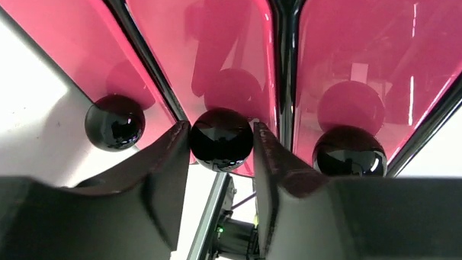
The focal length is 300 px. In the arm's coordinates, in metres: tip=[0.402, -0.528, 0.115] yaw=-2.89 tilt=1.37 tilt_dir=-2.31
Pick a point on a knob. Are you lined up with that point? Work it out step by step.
Knob: at (114, 118)
Spot straight below the gripper: (221, 128)
Gap right in the image ≈ -0.011 m
Gap up in the image ≈ 0.005 m
Image right, in the arm's axes = (cos(yaw), sin(yaw)) = (cos(-2.89), sin(-2.89)) = (-0.969, -0.249)
Image up, in the arm's axes = (-sin(yaw), cos(yaw)) = (0.249, -0.969)
Move = gap right × image right + gap up × image up = -0.011 × (-0.969, -0.249) + 0.005 × (0.249, -0.969) = (0.012, -0.002) m
New position = tip + move = (0.402, -0.528) + (0.012, -0.002) = (0.414, -0.530) m
Distance to move = √(0.012² + (-0.002)²) = 0.012 m
Lined up (within 0.02 m)? 0.012 < 0.02, so yes
